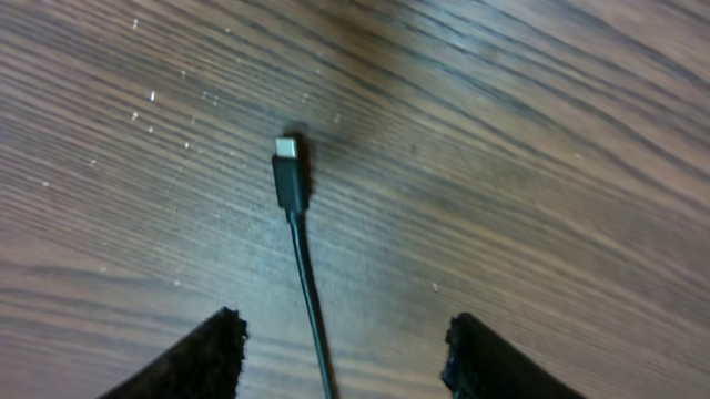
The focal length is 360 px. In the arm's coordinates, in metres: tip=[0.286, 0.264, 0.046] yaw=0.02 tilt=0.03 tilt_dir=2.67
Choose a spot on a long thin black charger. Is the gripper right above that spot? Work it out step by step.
Long thin black charger: pixel (290, 162)
Going straight down, the gripper lands at: (356, 234)
Gap right in the image ≈ -0.023 m
Gap up in the image ≈ 0.031 m
Image right, in the arm's axes = (cos(yaw), sin(yaw)) = (cos(0.02), sin(0.02)) = (1.000, 0.020)
Image up, in the arm's axes = (-sin(yaw), cos(yaw)) = (-0.020, 1.000)
Move = gap right * image right + gap up * image up = -0.023 * (1.000, 0.020) + 0.031 * (-0.020, 1.000) = (-0.024, 0.031) m
New position = tip + move = (0.286, 0.264) + (-0.024, 0.031) = (0.262, 0.295) m
Length of the move = sqrt((-0.024)^2 + 0.031^2) = 0.039 m
Lined up (within 0.02 m)? 0.039 >= 0.02, so no
